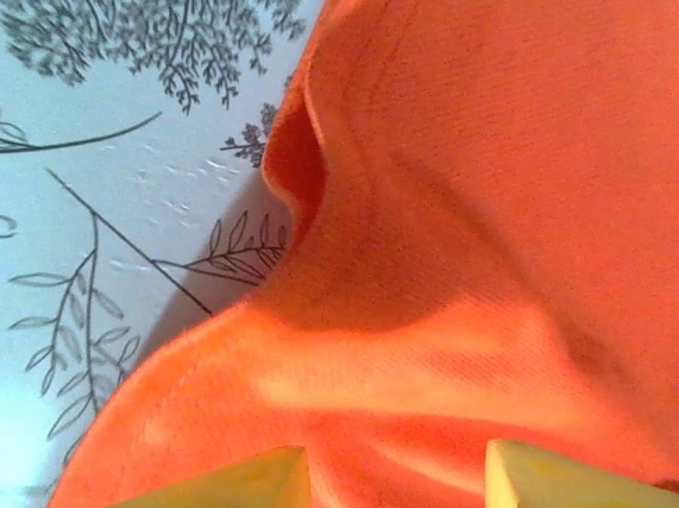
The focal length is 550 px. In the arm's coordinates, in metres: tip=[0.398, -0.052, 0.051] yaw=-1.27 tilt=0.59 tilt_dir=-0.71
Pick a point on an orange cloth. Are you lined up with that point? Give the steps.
Orange cloth: pixel (548, 165)
Spot straight below the gripper: (316, 398)
Gap right in the picture ~ 0.072 m
Gap up in the picture ~ 0.053 m
Picture right, in the arm's axes = (cos(yaw), sin(yaw)) = (cos(-1.27), sin(-1.27)) = (0.296, -0.955)
Picture up, in the arm's axes = (-sin(yaw), cos(yaw)) = (0.955, 0.296)
Move = gap right * picture right + gap up * picture up = 0.072 * (0.296, -0.955) + 0.053 * (0.955, 0.296) = (0.072, -0.053) m
Target = tip + move = (0.398, -0.052) + (0.072, -0.053) = (0.470, -0.105) m
Length of the move = sqrt(0.072**2 + (-0.053)**2) = 0.089 m
Lined up (within 0.02 m)? 0.089 >= 0.02, so no
